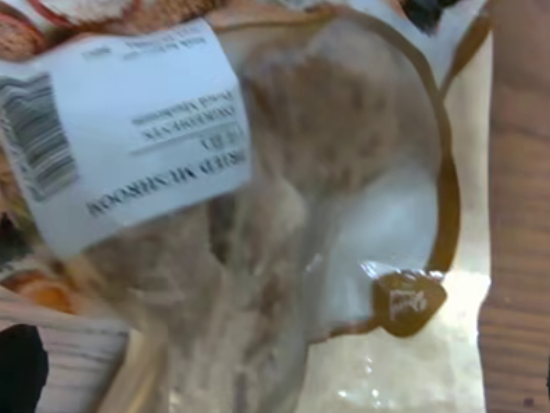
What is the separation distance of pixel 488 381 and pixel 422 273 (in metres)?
0.04

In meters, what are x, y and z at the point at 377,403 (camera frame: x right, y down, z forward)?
(0.033, 0.063, 0.148)

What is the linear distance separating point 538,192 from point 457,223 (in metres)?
0.03

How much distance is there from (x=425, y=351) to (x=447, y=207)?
47mm

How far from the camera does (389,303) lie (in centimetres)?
14.3

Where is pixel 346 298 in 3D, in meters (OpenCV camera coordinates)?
(0.022, 0.028, 0.139)

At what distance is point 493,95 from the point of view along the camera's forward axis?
138 millimetres

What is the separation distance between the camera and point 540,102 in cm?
14.0

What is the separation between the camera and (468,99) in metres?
0.14

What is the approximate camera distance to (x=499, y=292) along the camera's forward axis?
0.484ft

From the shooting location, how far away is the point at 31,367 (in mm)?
88

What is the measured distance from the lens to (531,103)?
0.459 ft

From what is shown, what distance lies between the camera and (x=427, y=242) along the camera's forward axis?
5.53 inches

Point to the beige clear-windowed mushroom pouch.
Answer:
[271,221]

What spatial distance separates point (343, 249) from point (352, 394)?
48 mm
